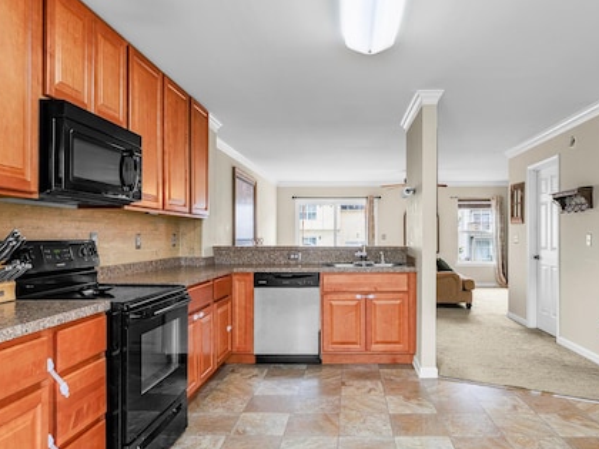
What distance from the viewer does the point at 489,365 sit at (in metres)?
3.78

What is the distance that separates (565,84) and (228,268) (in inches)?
128

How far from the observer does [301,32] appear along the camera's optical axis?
2.57 metres

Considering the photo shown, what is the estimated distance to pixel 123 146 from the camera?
8.38 feet

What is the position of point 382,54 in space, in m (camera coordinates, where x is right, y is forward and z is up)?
(0.55, 2.82, 1.11)

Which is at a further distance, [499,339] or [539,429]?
[499,339]

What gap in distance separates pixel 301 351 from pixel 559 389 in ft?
7.07

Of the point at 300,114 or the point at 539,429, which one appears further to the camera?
the point at 300,114

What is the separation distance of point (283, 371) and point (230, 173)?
3088 mm

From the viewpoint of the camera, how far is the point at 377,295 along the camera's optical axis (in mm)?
3876

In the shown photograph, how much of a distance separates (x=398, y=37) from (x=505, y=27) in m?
0.61

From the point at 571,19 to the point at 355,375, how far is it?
9.68 feet

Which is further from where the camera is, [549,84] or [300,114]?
[300,114]

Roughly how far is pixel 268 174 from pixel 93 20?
641cm

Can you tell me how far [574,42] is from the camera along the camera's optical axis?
8.23 ft

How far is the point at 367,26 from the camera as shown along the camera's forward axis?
231 cm

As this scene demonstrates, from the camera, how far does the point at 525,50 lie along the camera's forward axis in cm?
266

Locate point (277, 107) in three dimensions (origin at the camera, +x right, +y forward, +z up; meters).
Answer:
(-0.19, 4.14, 1.10)

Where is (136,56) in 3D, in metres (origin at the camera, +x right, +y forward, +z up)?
(-1.01, 2.88, 1.06)

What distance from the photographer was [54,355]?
1685 millimetres

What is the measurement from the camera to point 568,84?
10.7 ft

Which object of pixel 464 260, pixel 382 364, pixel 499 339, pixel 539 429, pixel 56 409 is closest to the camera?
pixel 56 409

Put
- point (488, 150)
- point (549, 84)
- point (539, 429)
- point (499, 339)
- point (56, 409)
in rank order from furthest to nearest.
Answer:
point (488, 150) → point (499, 339) → point (549, 84) → point (539, 429) → point (56, 409)
